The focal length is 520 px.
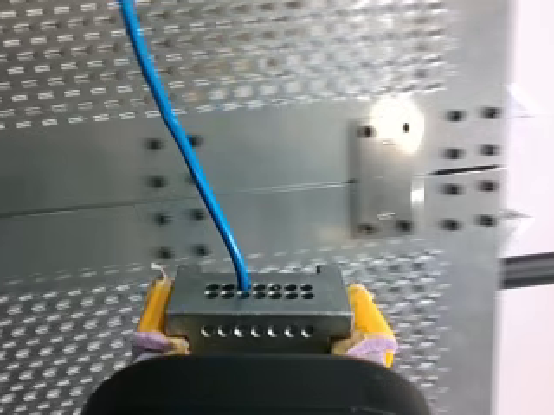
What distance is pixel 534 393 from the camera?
528 mm

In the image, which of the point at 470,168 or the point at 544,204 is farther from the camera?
the point at 544,204

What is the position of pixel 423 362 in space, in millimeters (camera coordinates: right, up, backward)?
(131, -139, -472)

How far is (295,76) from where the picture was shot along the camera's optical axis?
412 mm

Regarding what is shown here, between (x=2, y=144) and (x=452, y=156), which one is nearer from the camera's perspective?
(x=2, y=144)

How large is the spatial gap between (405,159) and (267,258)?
0.140m

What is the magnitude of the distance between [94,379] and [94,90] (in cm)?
24.4

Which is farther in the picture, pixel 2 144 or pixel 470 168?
pixel 470 168

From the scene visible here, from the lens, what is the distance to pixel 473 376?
47.9 centimetres

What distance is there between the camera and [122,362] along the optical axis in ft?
1.456

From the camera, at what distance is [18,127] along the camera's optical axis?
0.399 metres

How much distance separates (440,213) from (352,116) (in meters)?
0.112

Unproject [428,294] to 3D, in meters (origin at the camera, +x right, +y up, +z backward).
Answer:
(0.132, -0.076, -0.460)

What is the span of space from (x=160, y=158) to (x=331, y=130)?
0.457 ft

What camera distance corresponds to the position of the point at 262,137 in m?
0.419

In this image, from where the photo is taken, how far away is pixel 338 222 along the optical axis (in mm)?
439

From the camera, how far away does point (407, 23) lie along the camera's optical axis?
1.355ft

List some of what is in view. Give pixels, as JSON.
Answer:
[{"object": "connector", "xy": [257, 300]}]
